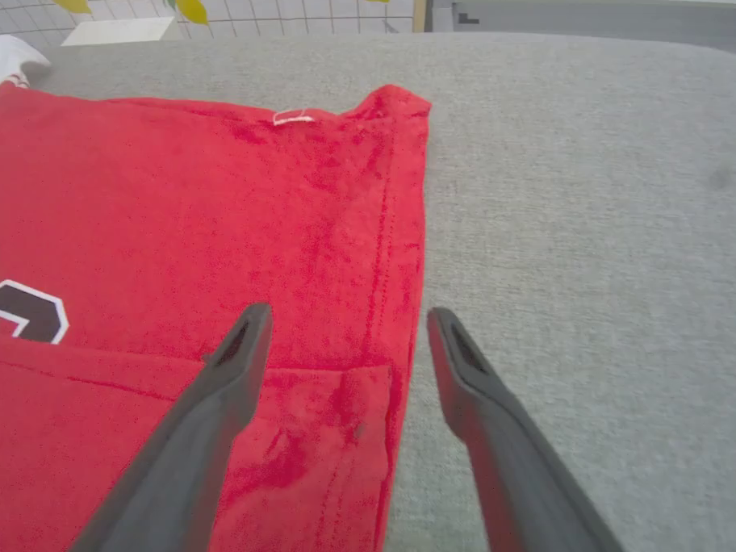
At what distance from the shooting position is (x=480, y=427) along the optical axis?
0.08 meters

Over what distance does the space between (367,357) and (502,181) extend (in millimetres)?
113

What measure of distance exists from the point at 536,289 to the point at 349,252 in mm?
78

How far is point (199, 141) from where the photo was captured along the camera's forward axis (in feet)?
0.71

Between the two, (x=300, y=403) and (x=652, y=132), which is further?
(x=652, y=132)

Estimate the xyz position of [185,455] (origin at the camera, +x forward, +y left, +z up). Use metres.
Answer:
(0.062, 0.030, -0.029)

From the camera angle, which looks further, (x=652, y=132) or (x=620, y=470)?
(x=652, y=132)

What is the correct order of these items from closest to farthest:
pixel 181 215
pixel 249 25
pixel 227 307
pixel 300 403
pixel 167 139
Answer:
pixel 300 403 → pixel 227 307 → pixel 181 215 → pixel 167 139 → pixel 249 25

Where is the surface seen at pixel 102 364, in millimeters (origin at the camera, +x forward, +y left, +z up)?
(151, 107, -36)

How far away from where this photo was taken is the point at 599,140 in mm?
219

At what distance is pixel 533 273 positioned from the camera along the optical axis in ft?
0.57

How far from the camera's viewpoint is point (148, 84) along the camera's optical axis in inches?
10.17

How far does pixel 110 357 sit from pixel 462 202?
16.9 centimetres

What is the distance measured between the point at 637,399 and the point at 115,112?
29.9 cm

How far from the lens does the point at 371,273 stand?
16.9 cm

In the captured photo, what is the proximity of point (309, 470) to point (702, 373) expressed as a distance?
14.9 centimetres

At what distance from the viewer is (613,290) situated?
0.17 m

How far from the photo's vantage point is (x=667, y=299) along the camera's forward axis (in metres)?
0.17

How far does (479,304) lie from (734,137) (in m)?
0.18

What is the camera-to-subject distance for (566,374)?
153 mm

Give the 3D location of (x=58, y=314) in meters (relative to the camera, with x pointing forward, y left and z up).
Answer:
(0.164, 0.136, -0.017)

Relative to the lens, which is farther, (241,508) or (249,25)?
(249,25)

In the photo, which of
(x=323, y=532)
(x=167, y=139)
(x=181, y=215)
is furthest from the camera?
(x=167, y=139)
